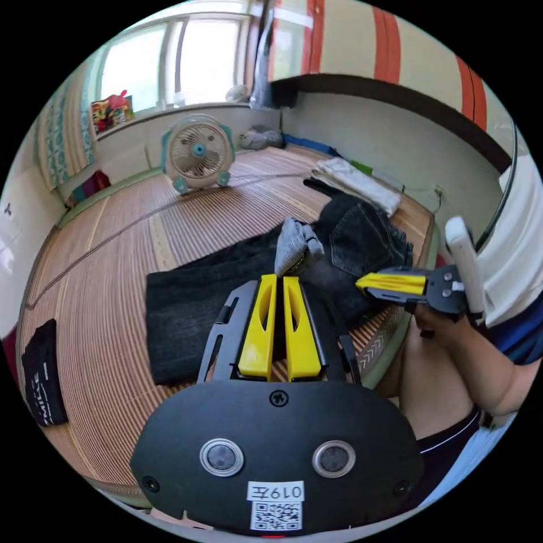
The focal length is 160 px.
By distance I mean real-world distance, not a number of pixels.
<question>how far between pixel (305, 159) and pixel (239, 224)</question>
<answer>Approximately 113.8 cm</answer>
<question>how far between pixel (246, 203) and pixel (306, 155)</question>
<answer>Approximately 119.4 cm</answer>
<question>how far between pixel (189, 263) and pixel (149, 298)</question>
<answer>Approximately 12.6 cm</answer>
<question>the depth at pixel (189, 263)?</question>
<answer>Approximately 35.0 cm</answer>
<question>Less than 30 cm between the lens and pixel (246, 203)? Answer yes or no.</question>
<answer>No</answer>
